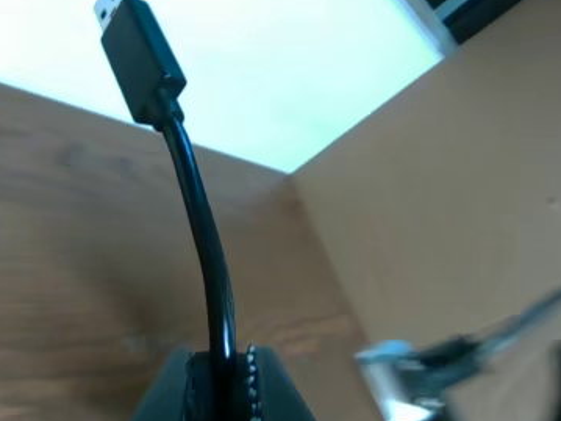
measured depth of point (180, 43): 60 cm.
distance from camera to point (172, 371): 8 cm.
lens-to-point (552, 152) distance: 79 cm.
